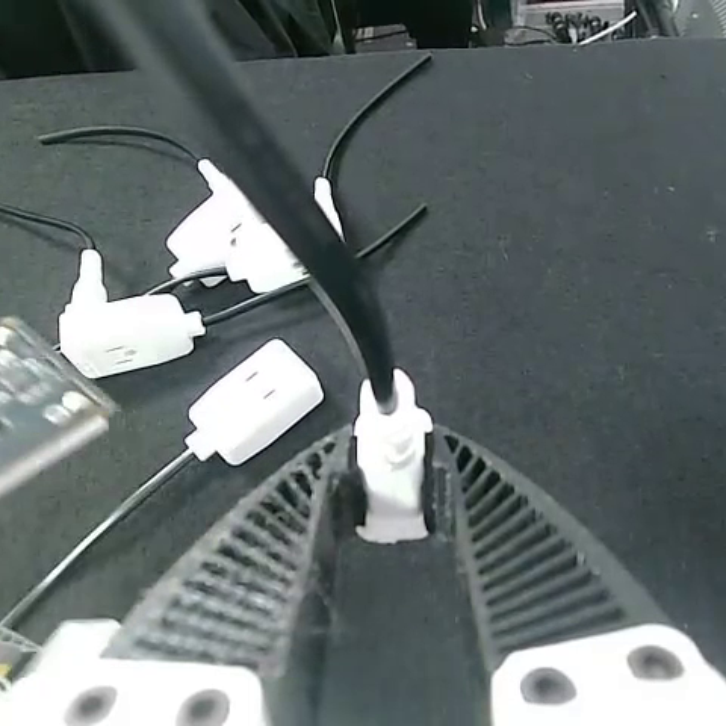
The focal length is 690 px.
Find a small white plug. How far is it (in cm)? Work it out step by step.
Location: (390, 490)
Endpoints: (357, 456), (425, 456)
Size in the image = 425 - 357 = 68 px
Physical size ~ 1.2 cm
Depth = focal length * physical size / size in the image = 690 * 1.2 / 68 = 12.2 cm
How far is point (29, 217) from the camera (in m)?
0.366
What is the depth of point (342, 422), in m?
0.290
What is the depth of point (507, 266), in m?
0.328
